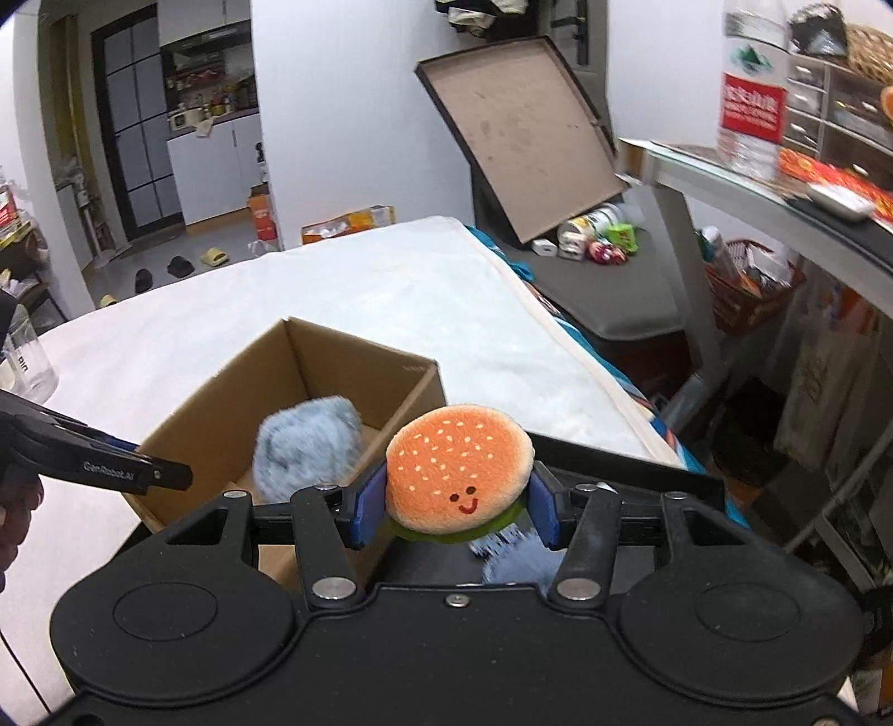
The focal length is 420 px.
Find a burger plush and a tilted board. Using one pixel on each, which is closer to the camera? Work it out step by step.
Burger plush: pixel (459, 475), depth ~ 11.5 cm
Tilted board: pixel (525, 129), depth ~ 73.2 cm
Comparison: 11.5 < 73.2
Closer: burger plush
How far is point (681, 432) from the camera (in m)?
0.653
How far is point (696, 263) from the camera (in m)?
0.417
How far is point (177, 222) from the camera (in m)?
2.587
